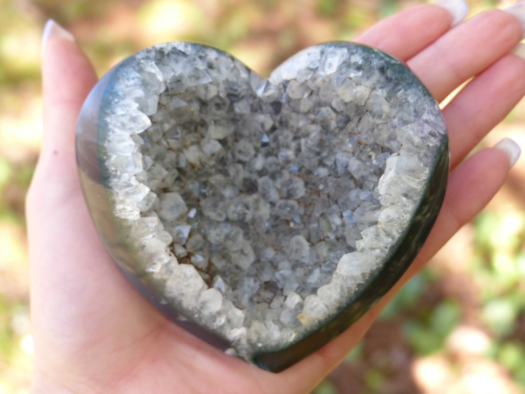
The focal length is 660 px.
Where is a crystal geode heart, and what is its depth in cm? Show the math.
Location: (263, 189)
Endpoints: (82, 178), (441, 199)
Apparent span = √((441 - 82)² + (199 - 178)²) = 360 px
Actual span ≈ 10.0 cm
Depth = focal length × actual span / apparent span = 660 × 10.0 / 360 = 18.3 cm
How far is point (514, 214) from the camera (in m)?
0.266
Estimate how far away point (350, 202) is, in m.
0.186
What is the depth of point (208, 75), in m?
0.186
